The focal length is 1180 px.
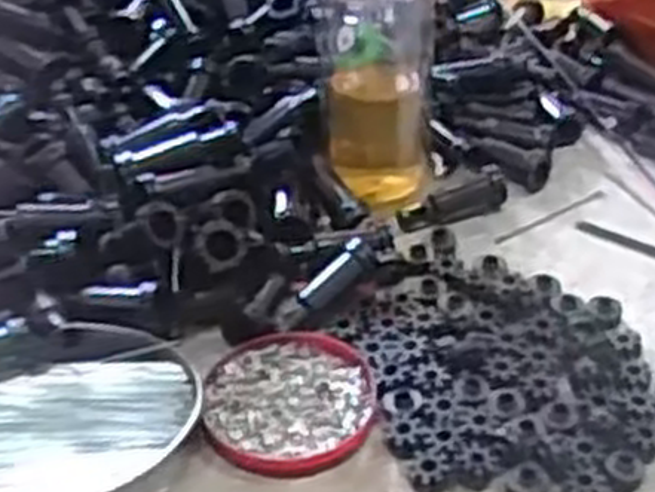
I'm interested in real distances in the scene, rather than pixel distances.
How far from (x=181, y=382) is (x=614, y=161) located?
31.6cm

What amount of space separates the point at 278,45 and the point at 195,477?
0.294 metres

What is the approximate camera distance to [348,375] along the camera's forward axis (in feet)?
1.885

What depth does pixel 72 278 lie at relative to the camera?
0.592 m

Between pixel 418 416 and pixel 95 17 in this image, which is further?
pixel 95 17

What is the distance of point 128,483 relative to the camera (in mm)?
517

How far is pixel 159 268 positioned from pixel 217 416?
0.081 m

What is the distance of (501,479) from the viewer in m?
0.525

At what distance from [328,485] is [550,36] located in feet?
1.309

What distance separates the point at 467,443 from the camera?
0.535 meters

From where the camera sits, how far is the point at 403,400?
559mm

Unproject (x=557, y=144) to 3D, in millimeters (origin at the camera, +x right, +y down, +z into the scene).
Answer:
(146, -64, 739)

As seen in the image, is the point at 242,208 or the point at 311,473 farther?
the point at 242,208

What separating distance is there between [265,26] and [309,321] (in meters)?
0.243

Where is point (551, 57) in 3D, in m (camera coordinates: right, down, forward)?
(0.151, -0.128, 0.785)

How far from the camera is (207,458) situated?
0.546m

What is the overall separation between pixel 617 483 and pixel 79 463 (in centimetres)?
23.8

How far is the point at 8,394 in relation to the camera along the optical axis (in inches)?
22.11

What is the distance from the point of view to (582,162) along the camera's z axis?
0.723 meters

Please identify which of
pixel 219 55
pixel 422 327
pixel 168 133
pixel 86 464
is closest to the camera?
pixel 86 464

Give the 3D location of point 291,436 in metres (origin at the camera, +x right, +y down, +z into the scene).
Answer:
(-0.016, 0.088, 0.550)

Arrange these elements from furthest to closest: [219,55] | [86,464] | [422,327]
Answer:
[219,55] > [422,327] > [86,464]

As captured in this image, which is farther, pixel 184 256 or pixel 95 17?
pixel 95 17
